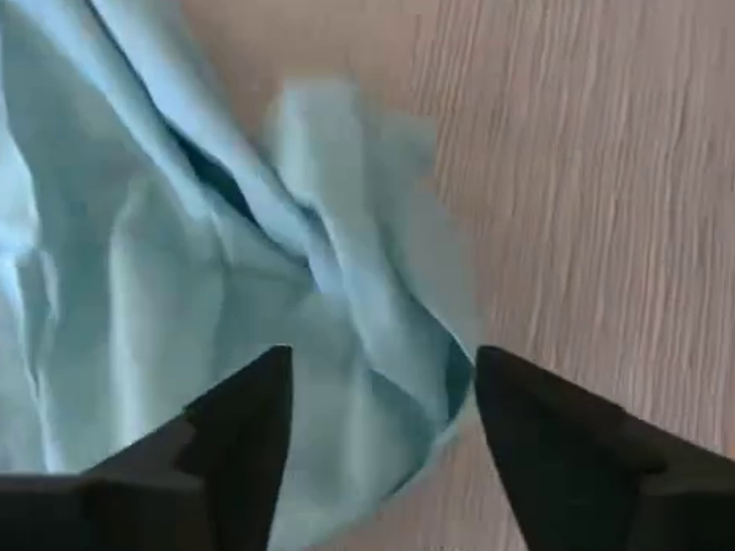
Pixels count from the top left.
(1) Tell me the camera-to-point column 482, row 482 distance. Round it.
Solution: 25 cm
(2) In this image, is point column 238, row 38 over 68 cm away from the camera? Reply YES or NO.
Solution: NO
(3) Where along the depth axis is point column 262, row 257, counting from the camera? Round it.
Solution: 23 cm
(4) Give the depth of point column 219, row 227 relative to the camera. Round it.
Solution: 23 cm
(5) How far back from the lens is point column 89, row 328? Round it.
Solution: 23 cm
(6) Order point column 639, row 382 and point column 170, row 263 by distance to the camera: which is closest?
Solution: Point column 170, row 263
